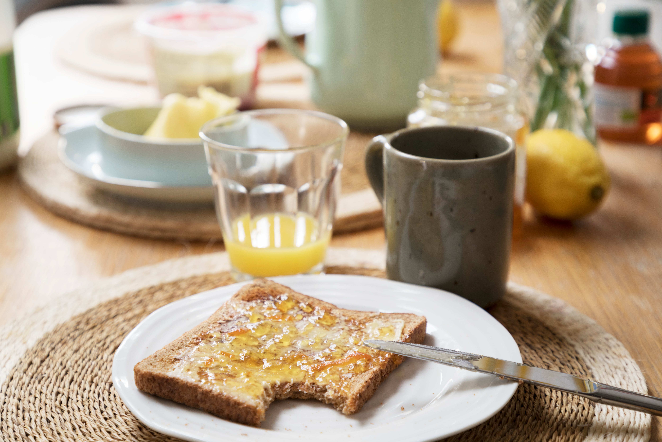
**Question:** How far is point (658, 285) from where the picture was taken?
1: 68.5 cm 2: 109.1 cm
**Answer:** 1

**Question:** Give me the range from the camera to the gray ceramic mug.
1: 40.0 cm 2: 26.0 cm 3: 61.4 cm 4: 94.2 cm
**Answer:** 3

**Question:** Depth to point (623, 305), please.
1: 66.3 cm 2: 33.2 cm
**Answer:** 1

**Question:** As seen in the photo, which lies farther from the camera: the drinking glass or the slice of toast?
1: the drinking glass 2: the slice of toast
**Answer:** 1

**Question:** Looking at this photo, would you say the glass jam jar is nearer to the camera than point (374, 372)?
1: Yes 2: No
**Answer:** 2

